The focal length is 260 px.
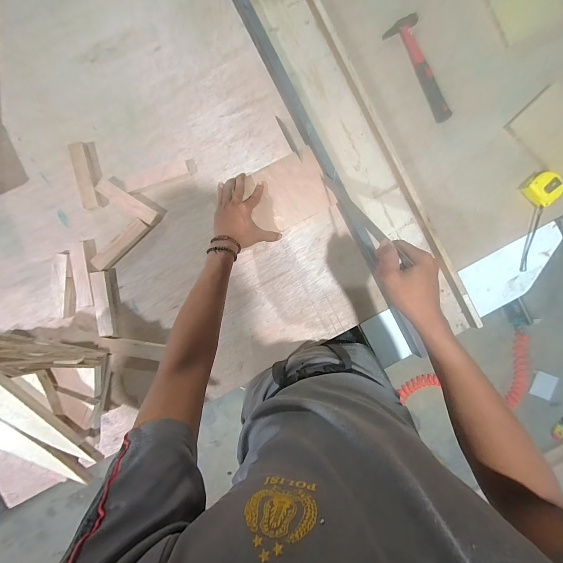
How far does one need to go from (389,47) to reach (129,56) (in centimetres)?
59.4

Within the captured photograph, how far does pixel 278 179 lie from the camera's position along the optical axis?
574 mm

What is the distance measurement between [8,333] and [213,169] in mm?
612

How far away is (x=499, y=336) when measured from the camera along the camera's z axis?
1.548m

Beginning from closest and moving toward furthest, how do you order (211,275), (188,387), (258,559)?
(258,559)
(188,387)
(211,275)

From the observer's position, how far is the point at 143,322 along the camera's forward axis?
22.99 inches

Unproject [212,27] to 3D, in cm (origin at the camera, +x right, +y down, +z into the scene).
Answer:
(-15.8, -58.1, 58.3)

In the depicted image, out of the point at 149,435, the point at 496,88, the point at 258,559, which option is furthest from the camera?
the point at 496,88

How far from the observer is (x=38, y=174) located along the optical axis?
0.574 meters

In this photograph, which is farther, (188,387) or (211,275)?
(211,275)

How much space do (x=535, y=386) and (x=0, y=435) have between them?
2.376 m

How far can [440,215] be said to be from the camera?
23.73 inches

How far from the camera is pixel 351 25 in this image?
58.7cm

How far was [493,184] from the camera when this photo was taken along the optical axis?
60.0 cm

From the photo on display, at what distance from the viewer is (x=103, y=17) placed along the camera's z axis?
56.9cm

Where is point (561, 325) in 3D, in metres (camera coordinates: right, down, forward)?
(1.681, 0.262, 1.530)

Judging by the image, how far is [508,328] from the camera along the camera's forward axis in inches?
61.36

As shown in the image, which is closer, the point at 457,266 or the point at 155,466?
the point at 155,466

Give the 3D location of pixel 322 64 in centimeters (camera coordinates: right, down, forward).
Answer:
(9.1, -48.7, 57.1)

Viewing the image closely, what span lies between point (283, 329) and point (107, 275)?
16.33 inches

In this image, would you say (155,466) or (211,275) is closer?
(155,466)

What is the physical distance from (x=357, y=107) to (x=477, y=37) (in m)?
0.341

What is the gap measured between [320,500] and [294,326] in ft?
1.285
